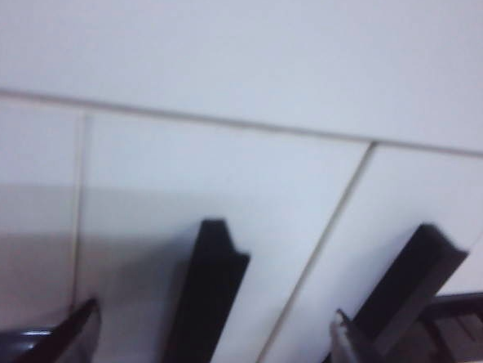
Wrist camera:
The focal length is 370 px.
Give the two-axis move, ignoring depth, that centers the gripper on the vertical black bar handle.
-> 0.1 cm to the left and 0.7 cm up
